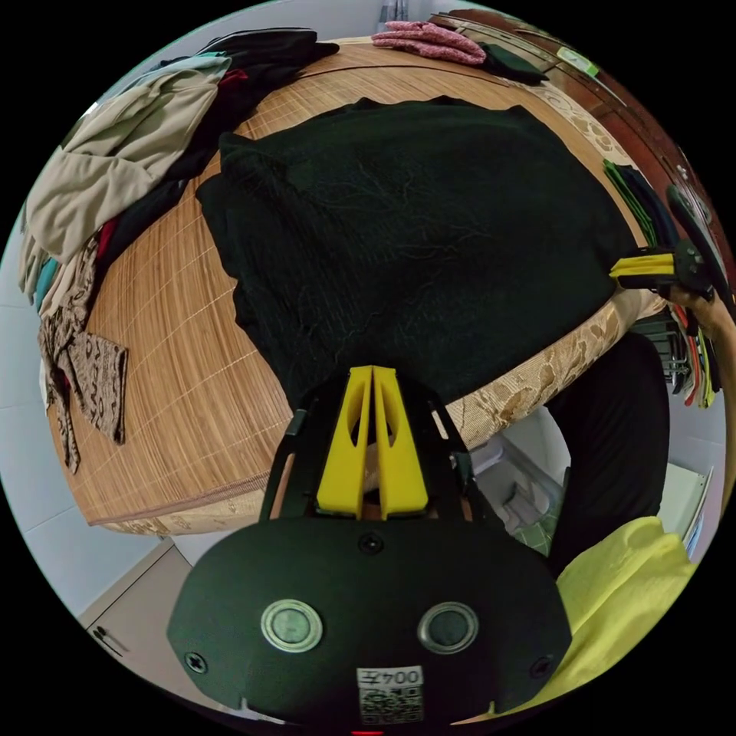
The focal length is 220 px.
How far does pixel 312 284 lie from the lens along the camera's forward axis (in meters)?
0.154

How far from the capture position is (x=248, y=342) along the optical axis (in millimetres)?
183

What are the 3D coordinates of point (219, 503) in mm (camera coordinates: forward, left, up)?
(184, 173, -147)

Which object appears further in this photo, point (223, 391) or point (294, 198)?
point (223, 391)

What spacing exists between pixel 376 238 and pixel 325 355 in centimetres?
10.2

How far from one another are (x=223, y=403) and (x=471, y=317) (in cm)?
23.9

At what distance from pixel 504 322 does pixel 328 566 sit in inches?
7.82

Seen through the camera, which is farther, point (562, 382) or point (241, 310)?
point (562, 382)

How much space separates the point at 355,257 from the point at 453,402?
0.151 meters

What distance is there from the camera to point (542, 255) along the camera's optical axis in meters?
0.161

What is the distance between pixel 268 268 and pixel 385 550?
18.7cm

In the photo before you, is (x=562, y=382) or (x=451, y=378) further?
(x=562, y=382)

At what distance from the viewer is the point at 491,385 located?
18.8cm

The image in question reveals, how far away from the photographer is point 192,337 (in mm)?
181

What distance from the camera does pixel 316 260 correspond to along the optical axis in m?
0.152

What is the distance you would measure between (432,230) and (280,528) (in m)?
0.210

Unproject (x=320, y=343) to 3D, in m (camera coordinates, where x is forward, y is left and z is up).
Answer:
(0.158, 0.037, 0.024)

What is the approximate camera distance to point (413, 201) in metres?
0.153

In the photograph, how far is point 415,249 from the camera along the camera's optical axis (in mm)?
155

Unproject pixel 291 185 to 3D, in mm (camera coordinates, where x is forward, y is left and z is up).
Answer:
(140, 70, 167)

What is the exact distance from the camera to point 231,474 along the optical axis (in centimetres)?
18.1
